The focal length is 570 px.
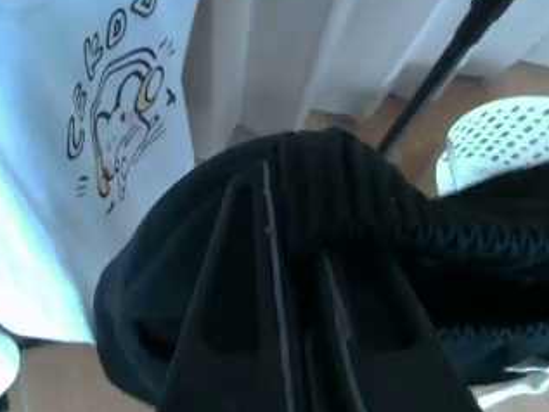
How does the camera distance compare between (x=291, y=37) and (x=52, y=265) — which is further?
(x=291, y=37)

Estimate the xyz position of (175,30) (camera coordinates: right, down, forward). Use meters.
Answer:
(-0.101, -0.179, 0.572)

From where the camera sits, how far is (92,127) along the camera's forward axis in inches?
19.51

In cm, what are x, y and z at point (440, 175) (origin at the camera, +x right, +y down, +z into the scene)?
(30.5, -5.6, 106.1)

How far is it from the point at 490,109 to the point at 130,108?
2.628ft

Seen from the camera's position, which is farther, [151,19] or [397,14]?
[397,14]

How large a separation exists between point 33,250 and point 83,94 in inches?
5.35

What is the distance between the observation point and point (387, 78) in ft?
3.99

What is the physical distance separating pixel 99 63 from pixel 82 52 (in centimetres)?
4.3

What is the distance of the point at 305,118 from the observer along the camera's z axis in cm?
125.5

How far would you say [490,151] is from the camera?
51.07 inches

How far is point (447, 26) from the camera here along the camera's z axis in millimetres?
1112

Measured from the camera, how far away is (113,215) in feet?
1.97

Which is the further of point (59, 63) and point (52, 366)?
point (52, 366)

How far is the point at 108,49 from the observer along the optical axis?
47.0cm

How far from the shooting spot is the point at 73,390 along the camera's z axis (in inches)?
44.25

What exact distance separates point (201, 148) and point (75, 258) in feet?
2.31

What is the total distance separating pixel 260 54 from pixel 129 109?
1.730 ft

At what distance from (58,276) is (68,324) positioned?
0.05 metres

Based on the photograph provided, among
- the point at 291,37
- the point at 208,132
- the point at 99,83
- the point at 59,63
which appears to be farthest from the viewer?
the point at 208,132

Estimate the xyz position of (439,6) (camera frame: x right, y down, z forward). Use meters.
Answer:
(0.281, -0.344, 0.983)

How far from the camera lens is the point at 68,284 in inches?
18.56

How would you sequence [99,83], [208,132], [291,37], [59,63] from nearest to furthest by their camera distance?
1. [59,63]
2. [99,83]
3. [291,37]
4. [208,132]
